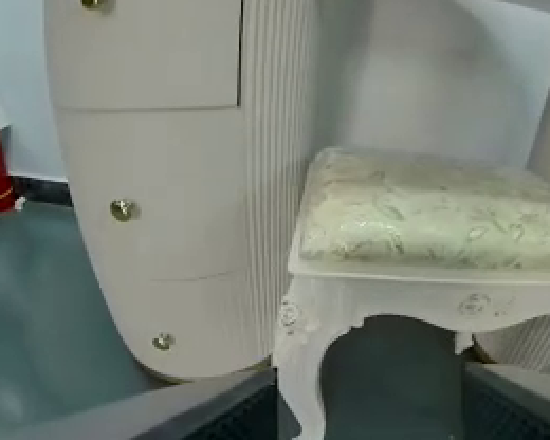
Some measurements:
Give the depth of the point at <343, 413> relative to the camera. In centimeters, please.
Answer:
49.5cm
Has the point at <290, 127> got more than 20cm of space between it and the camera?
Answer:
Yes
Would you say the stool seen at <453, 235> sits under 9cm away from the camera?
Answer:
No
If I'm looking through this camera, how far away is the point at <227, 157> in centimeters?
Answer:
36.0cm
